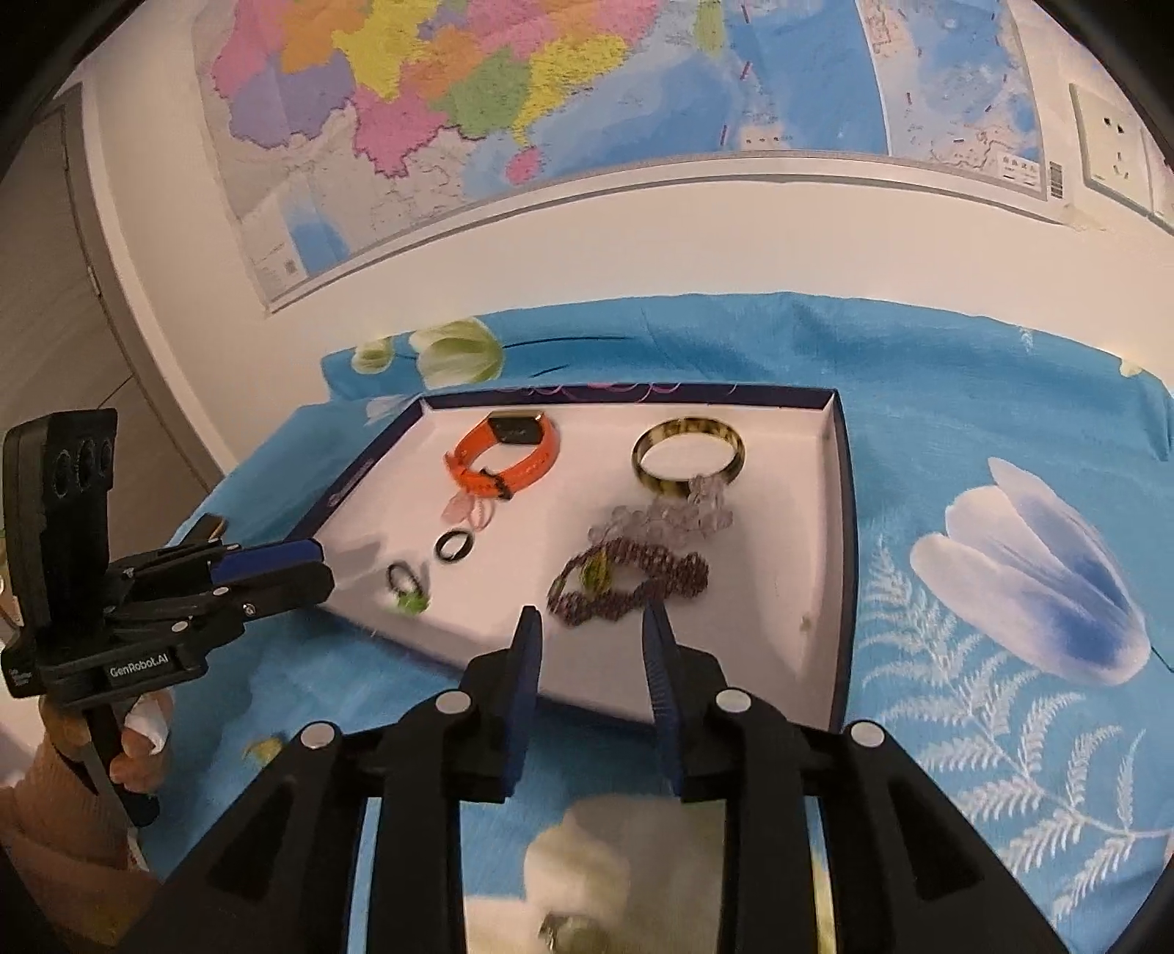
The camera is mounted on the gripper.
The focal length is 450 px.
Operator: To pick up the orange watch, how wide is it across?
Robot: 6.6 centimetres
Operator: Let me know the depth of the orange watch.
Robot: 28.1 centimetres
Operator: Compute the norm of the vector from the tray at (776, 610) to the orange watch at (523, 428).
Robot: 18.8 centimetres
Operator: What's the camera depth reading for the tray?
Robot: 16.5 centimetres
